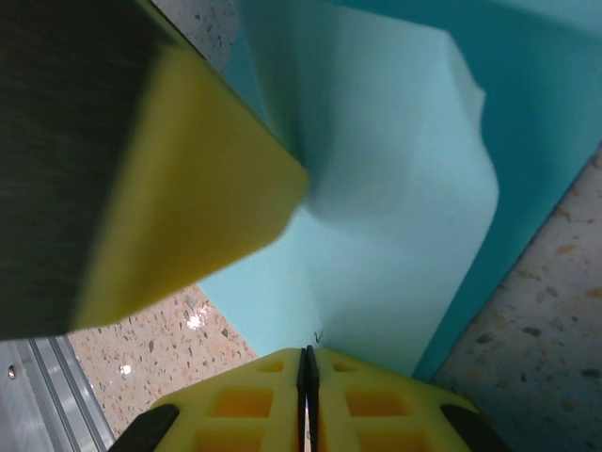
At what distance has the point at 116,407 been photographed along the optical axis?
17.1 centimetres

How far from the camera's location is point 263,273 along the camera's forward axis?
10.6 cm

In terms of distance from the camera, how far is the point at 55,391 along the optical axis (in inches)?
8.61

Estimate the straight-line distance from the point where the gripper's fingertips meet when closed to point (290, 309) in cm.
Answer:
1.6

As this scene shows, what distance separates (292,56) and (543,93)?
0.059 meters

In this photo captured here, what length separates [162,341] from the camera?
0.469 ft

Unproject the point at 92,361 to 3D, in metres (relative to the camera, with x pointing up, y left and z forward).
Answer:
(-0.067, 0.107, 0.185)

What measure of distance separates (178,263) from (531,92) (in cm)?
6.4

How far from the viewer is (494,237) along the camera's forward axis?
68 millimetres

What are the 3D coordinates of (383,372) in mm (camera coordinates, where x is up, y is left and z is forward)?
(-29, -16, 75)

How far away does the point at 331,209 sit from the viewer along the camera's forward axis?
0.090 m

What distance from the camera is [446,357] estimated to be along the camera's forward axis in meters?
0.075

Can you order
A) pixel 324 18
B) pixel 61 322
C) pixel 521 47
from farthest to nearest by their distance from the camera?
pixel 324 18, pixel 521 47, pixel 61 322

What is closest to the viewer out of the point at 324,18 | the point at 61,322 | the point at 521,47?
the point at 61,322

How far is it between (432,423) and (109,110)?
0.200 feet

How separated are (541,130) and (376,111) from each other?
0.106 ft

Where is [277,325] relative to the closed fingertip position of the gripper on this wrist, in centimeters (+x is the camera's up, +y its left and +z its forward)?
(0.8, 0.9, 1.1)

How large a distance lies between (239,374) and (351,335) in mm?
28

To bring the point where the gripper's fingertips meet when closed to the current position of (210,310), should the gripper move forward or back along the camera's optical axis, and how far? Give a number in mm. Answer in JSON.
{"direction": "forward", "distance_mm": 30}

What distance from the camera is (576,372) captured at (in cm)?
6.2

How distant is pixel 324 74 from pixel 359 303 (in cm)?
5.6

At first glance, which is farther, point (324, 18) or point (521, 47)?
point (324, 18)

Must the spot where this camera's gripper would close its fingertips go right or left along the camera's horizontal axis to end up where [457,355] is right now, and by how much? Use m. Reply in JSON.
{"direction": "right", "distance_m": 0.030}

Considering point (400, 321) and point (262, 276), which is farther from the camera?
point (262, 276)

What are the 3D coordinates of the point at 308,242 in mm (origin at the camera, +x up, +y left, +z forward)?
(-3, -2, 95)

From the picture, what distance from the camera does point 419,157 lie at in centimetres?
7.6

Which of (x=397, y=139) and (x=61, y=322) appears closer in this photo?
(x=61, y=322)
